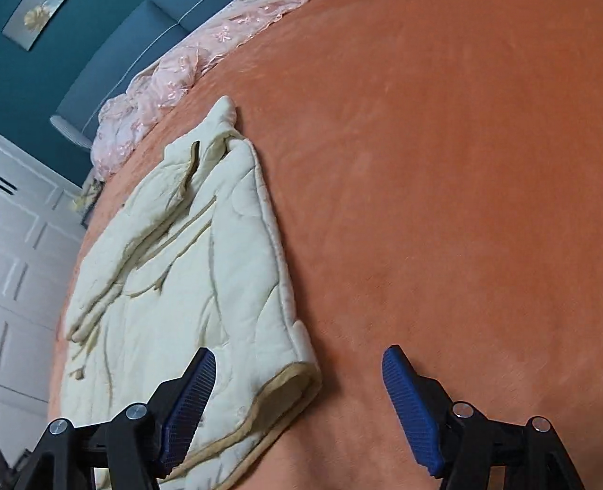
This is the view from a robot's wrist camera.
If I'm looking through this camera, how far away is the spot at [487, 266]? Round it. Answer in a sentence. The spot at [487, 266] is at a depth of 12 centimetres.
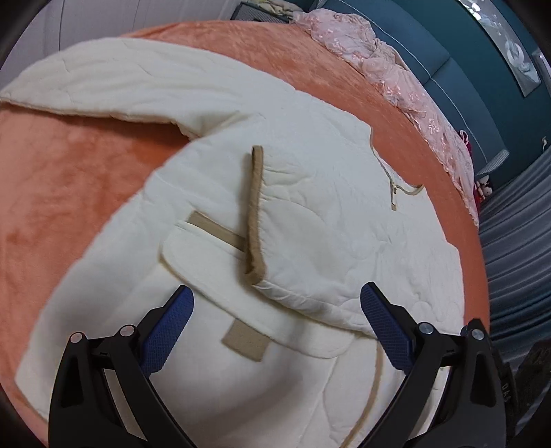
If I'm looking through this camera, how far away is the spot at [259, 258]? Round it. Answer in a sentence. The spot at [259, 258] is at a depth of 14 centimetres.
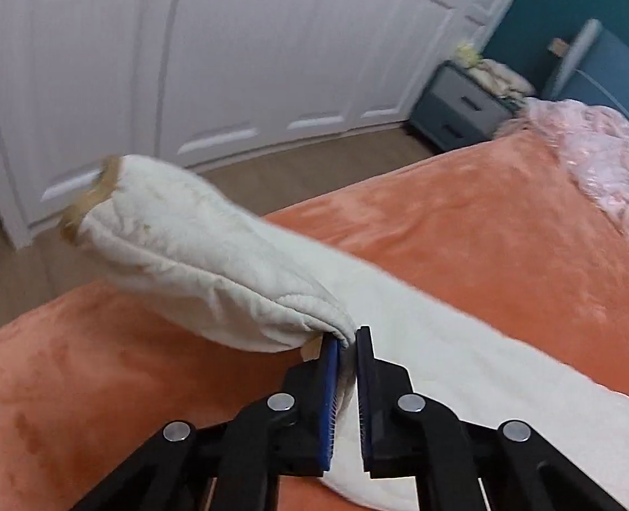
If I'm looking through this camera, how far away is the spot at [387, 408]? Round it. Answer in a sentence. The spot at [387, 408] is at a depth of 8 centimetres.
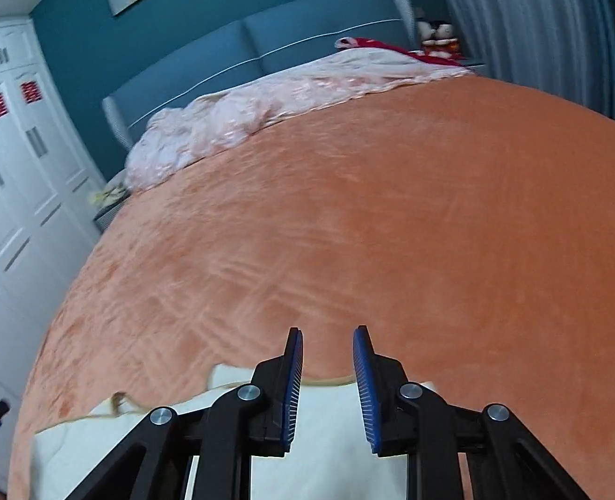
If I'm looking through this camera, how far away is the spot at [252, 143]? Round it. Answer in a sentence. The spot at [252, 143] is at a depth of 104 centimetres.
